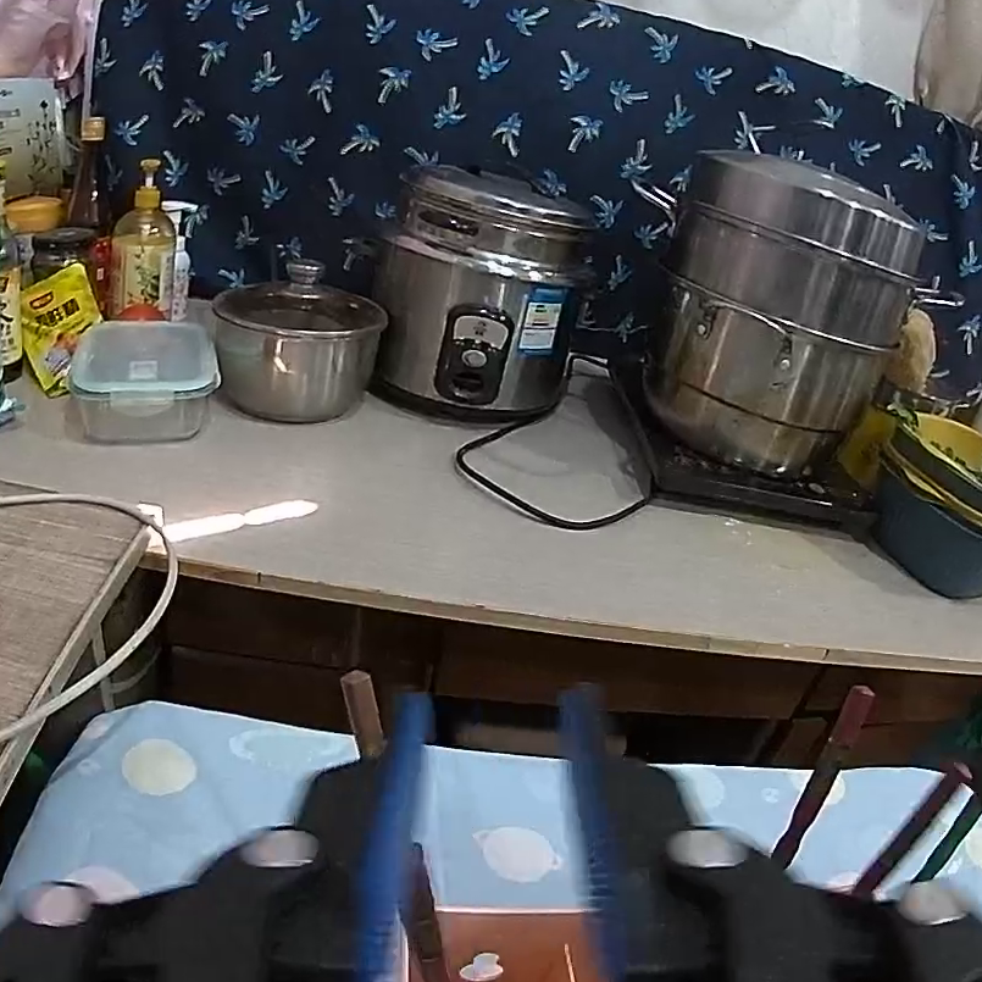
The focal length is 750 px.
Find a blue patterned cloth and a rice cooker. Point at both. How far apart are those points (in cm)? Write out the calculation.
Blue patterned cloth: pixel (290, 95), depth ≈ 90.4 cm
Rice cooker: pixel (480, 282), depth ≈ 75.9 cm
Difference across the image ≈ 43.1 cm
Depth difference = 90.4 − 75.9 = 14.5 cm
Distance = √(difference across the image² + depth difference²) = √(43.1² + 14.5²) = 45.5 cm
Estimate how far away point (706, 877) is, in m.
0.074
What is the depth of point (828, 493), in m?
0.803
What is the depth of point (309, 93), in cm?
90.3
